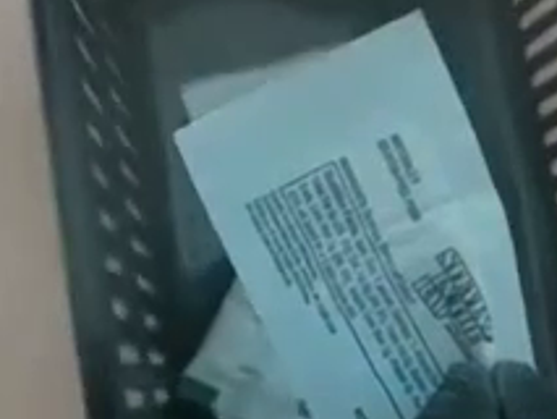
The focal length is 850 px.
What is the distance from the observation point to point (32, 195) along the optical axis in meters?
0.178

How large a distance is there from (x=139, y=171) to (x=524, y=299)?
0.087 metres

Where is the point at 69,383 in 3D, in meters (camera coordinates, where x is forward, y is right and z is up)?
(0.170, -0.040, -0.035)

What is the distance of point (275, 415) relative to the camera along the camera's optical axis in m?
0.150

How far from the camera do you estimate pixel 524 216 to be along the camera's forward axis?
0.189m

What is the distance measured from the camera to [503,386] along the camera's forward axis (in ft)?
0.318

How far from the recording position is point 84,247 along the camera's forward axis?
0.406ft

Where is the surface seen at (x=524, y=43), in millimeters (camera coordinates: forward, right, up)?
(194, 57, 38)

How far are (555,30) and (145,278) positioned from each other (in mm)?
103

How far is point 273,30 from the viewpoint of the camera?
7.52 inches

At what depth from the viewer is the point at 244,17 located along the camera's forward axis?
19.1 centimetres

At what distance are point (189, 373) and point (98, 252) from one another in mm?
39

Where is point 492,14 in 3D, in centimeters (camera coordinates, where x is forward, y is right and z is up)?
(19.9, 5.1, 4.6)

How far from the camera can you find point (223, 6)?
191mm

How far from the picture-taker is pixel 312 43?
192mm
